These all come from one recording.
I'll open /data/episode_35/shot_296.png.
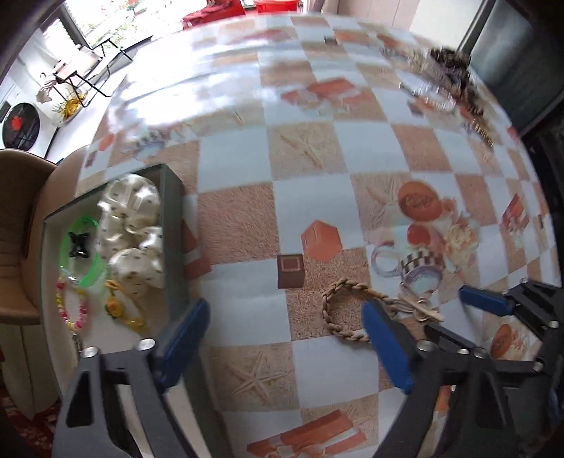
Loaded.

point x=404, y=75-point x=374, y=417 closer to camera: Point x=374, y=417
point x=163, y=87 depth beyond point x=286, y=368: 8.8 cm
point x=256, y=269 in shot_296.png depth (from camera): 16.0 cm
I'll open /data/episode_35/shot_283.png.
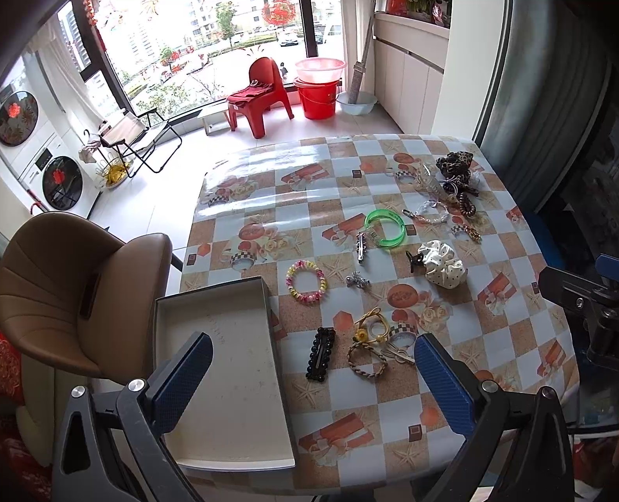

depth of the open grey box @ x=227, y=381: 31.3 cm
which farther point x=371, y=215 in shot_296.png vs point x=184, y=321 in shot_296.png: Point x=371, y=215 in shot_296.png
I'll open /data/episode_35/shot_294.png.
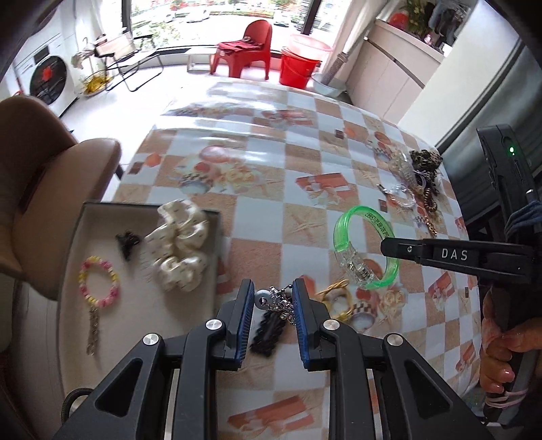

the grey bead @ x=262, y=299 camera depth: 12.8 cm
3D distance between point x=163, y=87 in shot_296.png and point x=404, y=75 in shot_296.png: 34.9 cm
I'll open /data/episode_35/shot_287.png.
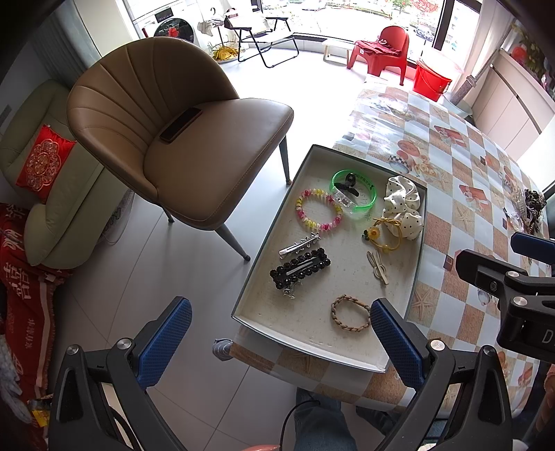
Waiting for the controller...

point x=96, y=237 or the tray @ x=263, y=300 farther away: Point x=96, y=237
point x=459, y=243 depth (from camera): 28.5 cm
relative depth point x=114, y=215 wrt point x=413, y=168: 69.7 cm
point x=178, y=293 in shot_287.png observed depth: 86.9 cm
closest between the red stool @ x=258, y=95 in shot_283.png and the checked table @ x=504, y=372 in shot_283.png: The checked table
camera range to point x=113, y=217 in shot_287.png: 103.6 cm
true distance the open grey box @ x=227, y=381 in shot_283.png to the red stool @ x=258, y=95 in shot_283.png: 172.6 cm
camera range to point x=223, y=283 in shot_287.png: 87.6 cm
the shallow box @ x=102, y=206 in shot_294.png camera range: 21.1 cm
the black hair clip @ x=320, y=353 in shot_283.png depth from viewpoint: 32.5 cm
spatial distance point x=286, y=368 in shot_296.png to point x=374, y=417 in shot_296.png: 9.7 cm
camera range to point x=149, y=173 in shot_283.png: 166.2 cm
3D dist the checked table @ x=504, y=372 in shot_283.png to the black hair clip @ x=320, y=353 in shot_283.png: 32.1 cm
